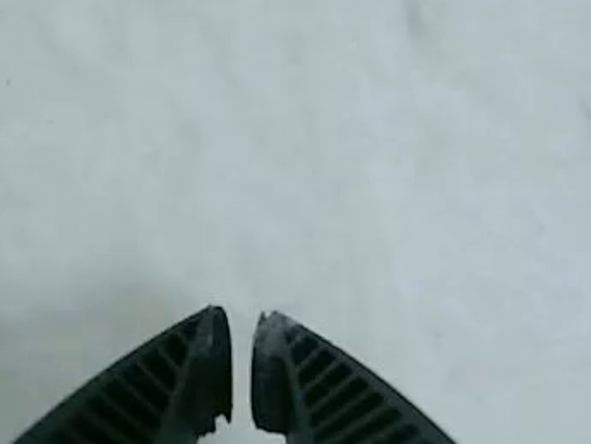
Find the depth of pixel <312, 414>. 10.8 cm
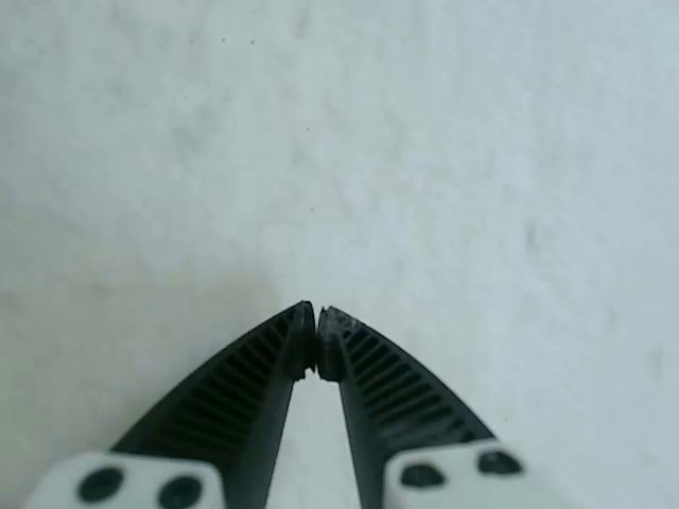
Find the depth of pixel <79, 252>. 15.4 cm
